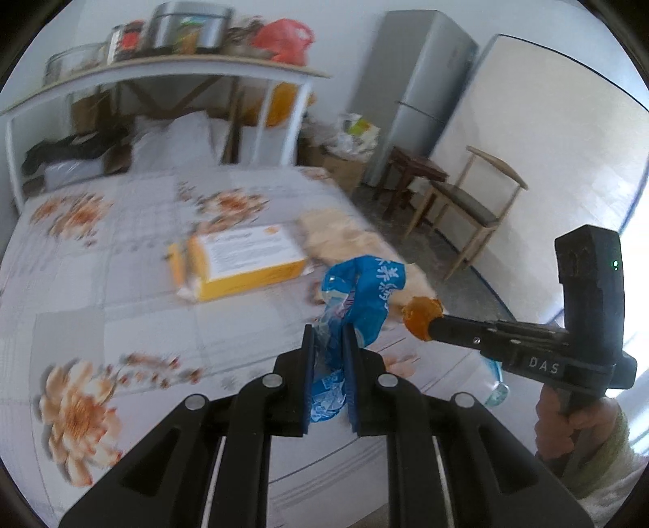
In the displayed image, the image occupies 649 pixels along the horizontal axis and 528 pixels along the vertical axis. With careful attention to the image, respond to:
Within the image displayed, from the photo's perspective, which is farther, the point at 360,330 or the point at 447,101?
the point at 447,101

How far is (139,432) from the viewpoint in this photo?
0.380ft

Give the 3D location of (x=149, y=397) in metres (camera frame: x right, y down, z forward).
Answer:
(-0.137, 0.097, 0.139)

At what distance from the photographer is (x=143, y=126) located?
78.7 centimetres

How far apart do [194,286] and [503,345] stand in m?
0.258

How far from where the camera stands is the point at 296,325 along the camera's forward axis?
23.7cm

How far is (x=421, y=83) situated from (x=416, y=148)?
544 millimetres

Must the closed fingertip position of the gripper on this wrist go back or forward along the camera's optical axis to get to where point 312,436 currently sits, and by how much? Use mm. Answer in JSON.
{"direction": "forward", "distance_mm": 31}

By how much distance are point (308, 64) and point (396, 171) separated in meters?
1.123

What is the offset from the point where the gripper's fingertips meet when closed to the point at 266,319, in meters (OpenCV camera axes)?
(-0.055, 0.010, 0.101)

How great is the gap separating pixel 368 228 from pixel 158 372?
0.368 metres

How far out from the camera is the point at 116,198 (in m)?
0.291

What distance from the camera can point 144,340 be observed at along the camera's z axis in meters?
0.171

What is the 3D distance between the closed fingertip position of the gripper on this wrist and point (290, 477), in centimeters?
11.3

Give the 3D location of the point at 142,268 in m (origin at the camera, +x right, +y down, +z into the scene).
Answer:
(-0.203, -0.005, 0.222)

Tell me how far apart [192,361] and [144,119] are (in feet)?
4.234

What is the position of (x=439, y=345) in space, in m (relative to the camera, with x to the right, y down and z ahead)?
(0.137, 0.087, 0.266)

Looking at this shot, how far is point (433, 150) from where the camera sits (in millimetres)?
1630

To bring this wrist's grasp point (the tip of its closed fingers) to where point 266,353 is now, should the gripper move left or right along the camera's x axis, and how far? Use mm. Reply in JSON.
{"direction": "left", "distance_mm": 51}

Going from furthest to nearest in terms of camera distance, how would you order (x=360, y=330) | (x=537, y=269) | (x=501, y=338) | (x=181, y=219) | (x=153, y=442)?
(x=537, y=269) → (x=181, y=219) → (x=501, y=338) → (x=360, y=330) → (x=153, y=442)

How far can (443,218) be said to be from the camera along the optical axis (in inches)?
62.96

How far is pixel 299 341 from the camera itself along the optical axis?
226 millimetres

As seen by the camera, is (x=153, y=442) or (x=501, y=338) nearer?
(x=153, y=442)

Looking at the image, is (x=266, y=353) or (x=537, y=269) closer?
(x=266, y=353)

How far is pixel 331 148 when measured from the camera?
54.10 inches

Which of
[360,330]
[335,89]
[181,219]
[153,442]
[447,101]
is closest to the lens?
[153,442]

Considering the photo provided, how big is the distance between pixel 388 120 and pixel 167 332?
6.125 feet
